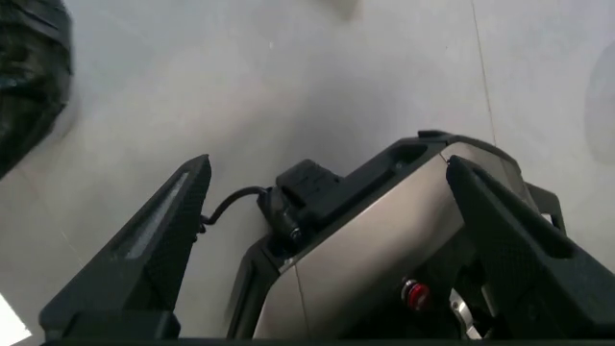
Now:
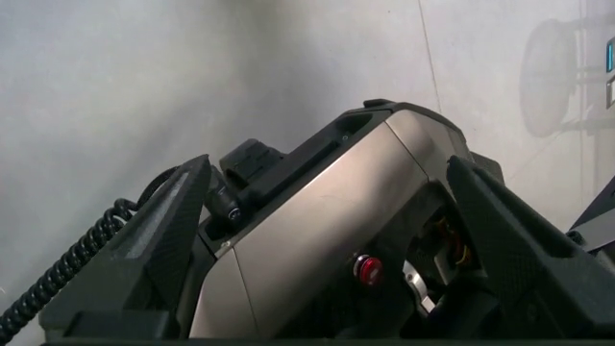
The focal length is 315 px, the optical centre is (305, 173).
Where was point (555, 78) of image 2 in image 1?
out of view
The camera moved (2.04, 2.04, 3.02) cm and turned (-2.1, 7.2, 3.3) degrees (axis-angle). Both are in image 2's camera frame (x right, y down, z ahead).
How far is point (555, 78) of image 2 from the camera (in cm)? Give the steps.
Same point in image 1: out of view, so can't triangulate
Depth by eye ≈ 79.3 cm
